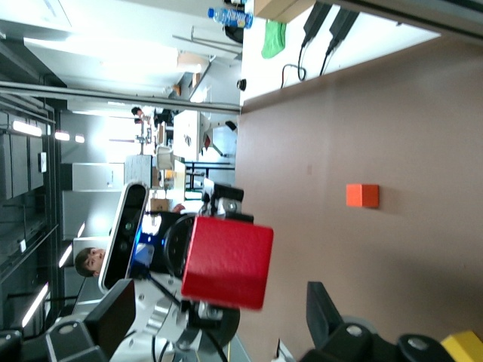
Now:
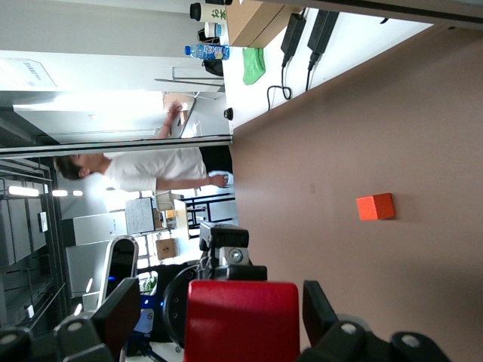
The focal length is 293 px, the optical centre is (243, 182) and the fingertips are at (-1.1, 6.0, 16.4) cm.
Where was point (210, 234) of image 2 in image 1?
[213, 189]
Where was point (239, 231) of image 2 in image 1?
[236, 189]
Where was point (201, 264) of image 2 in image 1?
[201, 213]
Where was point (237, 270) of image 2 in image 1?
[231, 215]
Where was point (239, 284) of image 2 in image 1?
[232, 223]
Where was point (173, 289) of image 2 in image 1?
[174, 231]
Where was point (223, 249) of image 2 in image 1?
[222, 199]
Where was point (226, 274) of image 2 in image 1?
[223, 216]
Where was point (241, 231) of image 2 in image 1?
[238, 190]
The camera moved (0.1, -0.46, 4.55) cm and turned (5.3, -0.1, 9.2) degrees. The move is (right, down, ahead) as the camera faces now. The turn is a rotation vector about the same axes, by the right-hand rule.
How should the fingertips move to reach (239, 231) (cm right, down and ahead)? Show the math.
In image 1: (236, 189)
Lens distortion: small
Corrected for the turn = (236, 189) rotated by (-5.3, 0.1, -9.2) degrees = (240, 217)
Shift in y = 217 - 231 = -14 px
Pixels from centre = 217 - 182 = 35 px
Depth = (focal length * move down - pixels from centre * move ahead) / shift = (293 * (-0.46) - 35 * 4.55) / (-14) = (-134.78 - 159.25) / (-14) = -294.03 / (-14) = 21.0 cm
Right of the camera = (x - centre x) * depth / focal length = (239 - 243) * 21.0 / 293 = -0.3 cm
Down from the camera = (y - centre y) * depth / focal length = (231 - 182) * 21.0 / 293 = 3.5 cm
From the fingertips = (right, down, depth) - fingertips = (-0.3, 3.5, 21.0) - (-1.1, 6.0, 16.4) = (0.8, -2.5, 4.6) cm
Would the fingertips close on that exact spot? no
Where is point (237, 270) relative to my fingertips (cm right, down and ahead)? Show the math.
In image 1: (231, 215)
Lens distortion: small
Corrected for the turn = (231, 215) rotated by (-5.3, 0.1, -9.2) degrees = (239, 244)
Shift in y = 244 - 270 = -26 px
Pixels from centre = 244 - 182 = 62 px
Depth = (focal length * move down - pixels from centre * move ahead) / shift = (293 * (-0.46) - 62 * 4.55) / (-26) = (-134.78 - 282.1) / (-26) = -416.88 / (-26) = 16.0 cm
Right of the camera = (x - centre x) * depth / focal length = (237 - 243) * 16.0 / 293 = -0.3 cm
Down from the camera = (y - centre y) * depth / focal length = (270 - 182) * 16.0 / 293 = 4.8 cm
From the fingertips = (right, down, depth) - fingertips = (-0.3, 4.8, 16.0) - (-1.1, 6.0, 16.4) = (0.8, -1.2, -0.4) cm
Would the fingertips close on that exact spot? maybe
